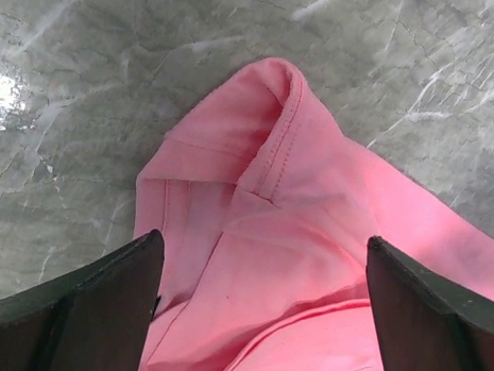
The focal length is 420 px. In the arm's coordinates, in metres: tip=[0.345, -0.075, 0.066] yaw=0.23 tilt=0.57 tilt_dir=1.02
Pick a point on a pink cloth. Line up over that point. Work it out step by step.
Pink cloth: pixel (266, 203)
Spot straight below the gripper: (223, 186)
Gap right in the picture ≈ 0.018 m
Gap up in the picture ≈ -0.008 m
Picture right, in the arm's axes = (cos(yaw), sin(yaw)) = (cos(0.23), sin(0.23)) = (0.974, 0.228)
Picture up, in the arm's axes = (-sin(yaw), cos(yaw)) = (-0.228, 0.974)
Move = gap right × picture right + gap up × picture up = 0.018 × (0.974, 0.228) + (-0.008) × (-0.228, 0.974) = (0.019, -0.004) m
Target = tip + move = (0.345, -0.075) + (0.019, -0.004) = (0.364, -0.079) m
Distance to move = √(0.019² + (-0.004)²) = 0.019 m
Lined up before the move (within 0.02 m)? 0.019 < 0.02, so yes
